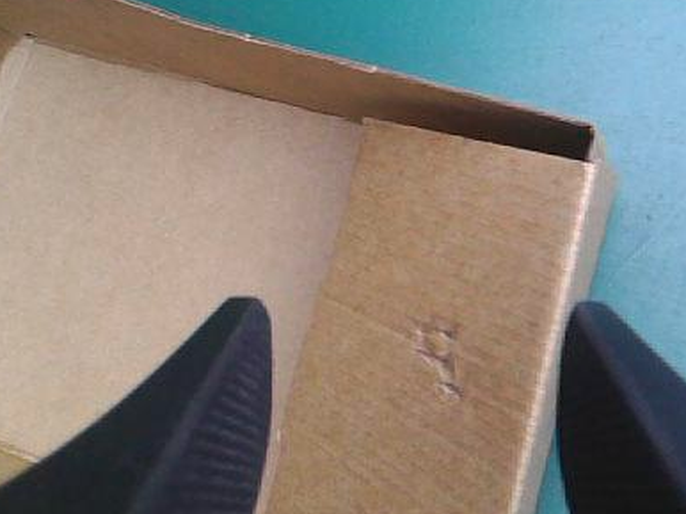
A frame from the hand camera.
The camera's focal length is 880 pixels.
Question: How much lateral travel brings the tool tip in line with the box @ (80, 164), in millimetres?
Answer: 154 mm left.

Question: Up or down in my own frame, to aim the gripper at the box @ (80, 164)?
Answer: Down.

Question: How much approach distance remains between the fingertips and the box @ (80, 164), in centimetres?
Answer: 27.7 cm.

